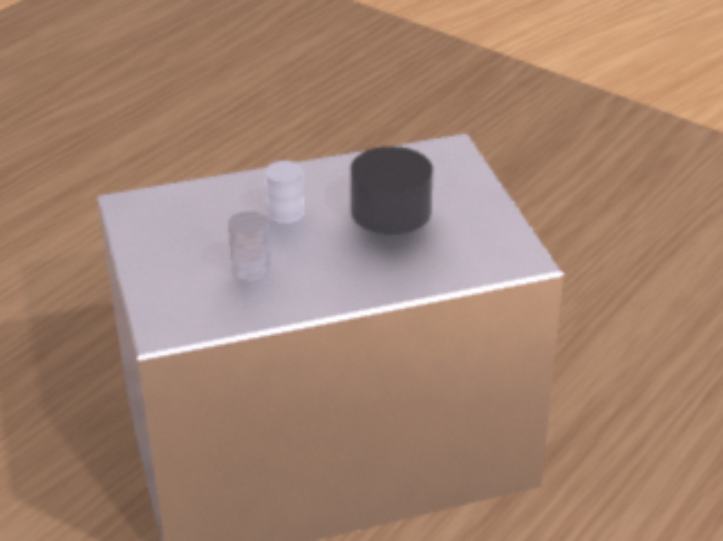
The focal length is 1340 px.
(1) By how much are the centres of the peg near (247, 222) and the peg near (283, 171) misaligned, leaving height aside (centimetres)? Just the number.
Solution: 2.3
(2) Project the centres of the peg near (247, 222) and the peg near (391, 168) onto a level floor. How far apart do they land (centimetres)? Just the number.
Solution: 3.9
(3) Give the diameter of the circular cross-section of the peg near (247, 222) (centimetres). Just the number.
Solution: 0.9
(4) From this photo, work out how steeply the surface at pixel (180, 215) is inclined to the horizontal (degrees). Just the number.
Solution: 0
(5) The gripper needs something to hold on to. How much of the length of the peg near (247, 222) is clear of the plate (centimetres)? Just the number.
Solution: 1.3
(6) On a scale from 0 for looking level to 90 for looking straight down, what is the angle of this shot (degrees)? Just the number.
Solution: 38
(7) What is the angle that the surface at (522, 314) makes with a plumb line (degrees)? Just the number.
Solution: 0
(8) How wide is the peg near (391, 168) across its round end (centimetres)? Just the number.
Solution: 1.9
